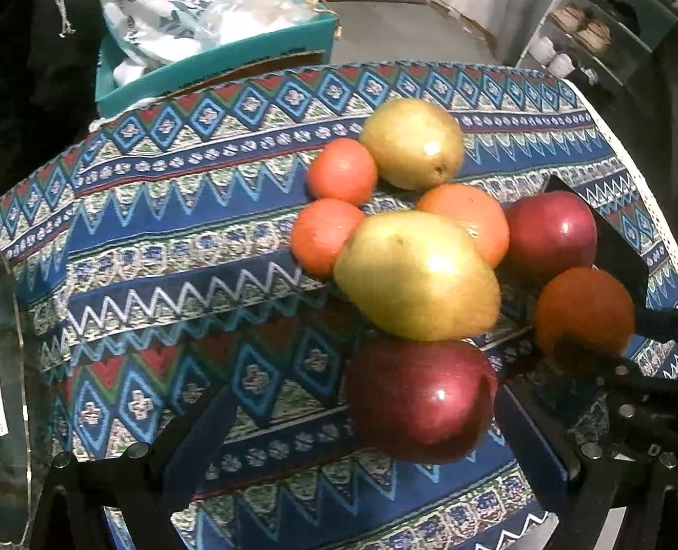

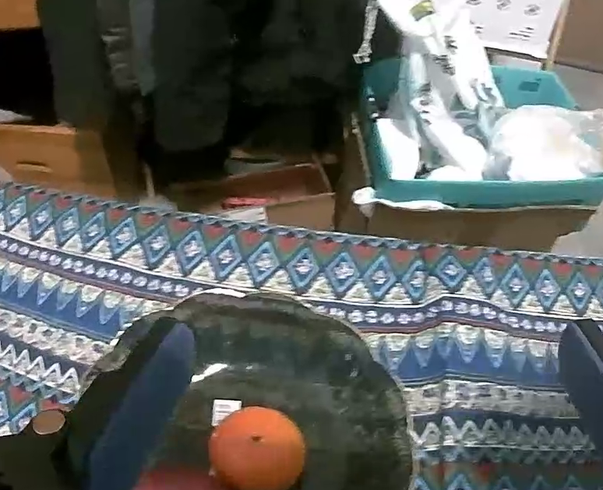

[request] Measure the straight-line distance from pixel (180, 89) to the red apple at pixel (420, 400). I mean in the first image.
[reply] 43.5 cm.
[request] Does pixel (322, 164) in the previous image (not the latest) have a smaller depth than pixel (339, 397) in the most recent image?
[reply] Yep.
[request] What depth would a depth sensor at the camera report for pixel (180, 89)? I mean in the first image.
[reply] 32.3 cm.
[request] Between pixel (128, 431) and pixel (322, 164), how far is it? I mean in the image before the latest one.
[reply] 19.1 cm.
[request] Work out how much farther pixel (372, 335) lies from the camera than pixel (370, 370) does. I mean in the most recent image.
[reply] 6.6 cm.
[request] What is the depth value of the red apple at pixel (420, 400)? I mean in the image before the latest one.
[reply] 11.0 cm.
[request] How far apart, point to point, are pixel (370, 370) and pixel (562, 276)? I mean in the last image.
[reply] 23.0 cm.
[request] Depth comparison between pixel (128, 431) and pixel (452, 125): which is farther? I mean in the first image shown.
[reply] Pixel (452, 125).
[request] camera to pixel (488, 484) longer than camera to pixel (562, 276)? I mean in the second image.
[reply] Nope.
